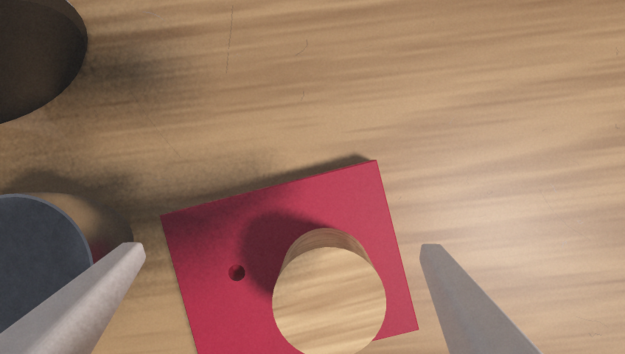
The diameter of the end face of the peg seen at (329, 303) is 40 mm.
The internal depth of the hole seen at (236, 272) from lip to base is 9 mm.
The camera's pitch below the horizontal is 87°.
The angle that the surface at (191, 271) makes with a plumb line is 90°.
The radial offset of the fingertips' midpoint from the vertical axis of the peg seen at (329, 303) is 31 mm.
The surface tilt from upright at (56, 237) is 90°.
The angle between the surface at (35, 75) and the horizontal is 90°.
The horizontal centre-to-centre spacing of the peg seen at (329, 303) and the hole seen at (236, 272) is 41 mm.
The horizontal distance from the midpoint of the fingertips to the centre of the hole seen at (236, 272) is 40 mm.
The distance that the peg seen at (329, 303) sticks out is 35 mm.
